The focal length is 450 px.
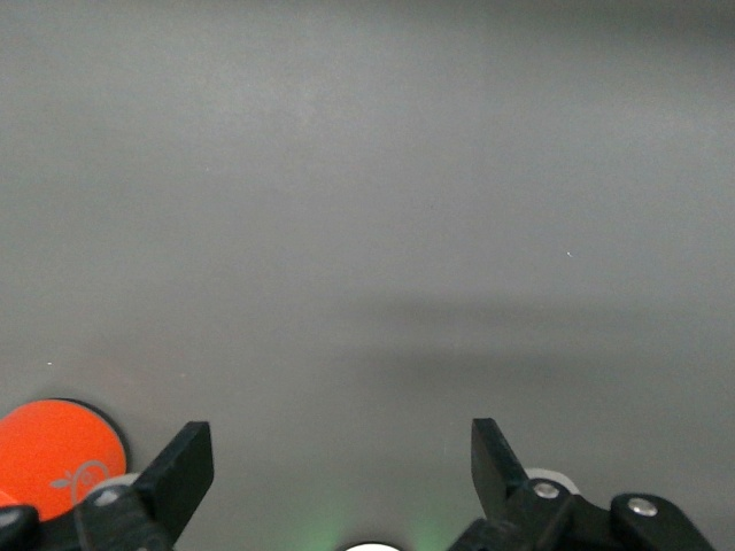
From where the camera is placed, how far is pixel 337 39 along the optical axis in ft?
1.744

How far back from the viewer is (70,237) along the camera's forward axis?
58.6cm

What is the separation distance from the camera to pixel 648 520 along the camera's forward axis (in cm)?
9.3

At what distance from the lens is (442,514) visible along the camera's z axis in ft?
2.205

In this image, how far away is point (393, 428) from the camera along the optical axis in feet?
2.105

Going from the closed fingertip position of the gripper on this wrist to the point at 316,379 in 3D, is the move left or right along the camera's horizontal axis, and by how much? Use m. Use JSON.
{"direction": "left", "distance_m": 0.067}

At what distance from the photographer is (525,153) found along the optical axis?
1.833 feet

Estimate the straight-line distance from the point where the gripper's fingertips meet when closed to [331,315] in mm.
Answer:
444

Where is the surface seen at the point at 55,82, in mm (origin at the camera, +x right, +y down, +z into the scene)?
(-389, -245, 544)

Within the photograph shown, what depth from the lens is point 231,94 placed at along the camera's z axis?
1.791 feet

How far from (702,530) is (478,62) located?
755 millimetres

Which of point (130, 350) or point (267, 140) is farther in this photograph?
point (130, 350)

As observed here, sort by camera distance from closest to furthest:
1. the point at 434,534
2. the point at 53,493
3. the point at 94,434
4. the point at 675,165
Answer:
1. the point at 53,493
2. the point at 675,165
3. the point at 94,434
4. the point at 434,534

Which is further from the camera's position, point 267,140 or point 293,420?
point 293,420

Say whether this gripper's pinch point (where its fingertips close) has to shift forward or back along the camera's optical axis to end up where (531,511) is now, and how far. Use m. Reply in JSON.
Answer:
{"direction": "back", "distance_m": 0.066}

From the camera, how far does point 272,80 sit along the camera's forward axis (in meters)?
0.542

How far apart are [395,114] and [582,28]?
0.799 feet

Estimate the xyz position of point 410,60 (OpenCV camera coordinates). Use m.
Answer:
(0.048, -0.267, 0.536)

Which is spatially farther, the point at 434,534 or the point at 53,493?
the point at 434,534

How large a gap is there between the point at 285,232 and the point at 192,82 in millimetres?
214

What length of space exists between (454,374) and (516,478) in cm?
51.9

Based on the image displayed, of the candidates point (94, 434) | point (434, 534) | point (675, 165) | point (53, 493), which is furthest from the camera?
point (434, 534)

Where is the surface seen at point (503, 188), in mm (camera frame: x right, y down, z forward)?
(169, -117, 568)

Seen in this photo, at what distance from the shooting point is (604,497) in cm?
66.1

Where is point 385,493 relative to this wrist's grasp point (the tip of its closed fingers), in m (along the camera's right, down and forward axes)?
(0.032, 0.257, 0.501)

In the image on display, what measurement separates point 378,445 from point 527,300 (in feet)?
0.977

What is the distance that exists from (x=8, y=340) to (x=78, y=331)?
0.332 ft
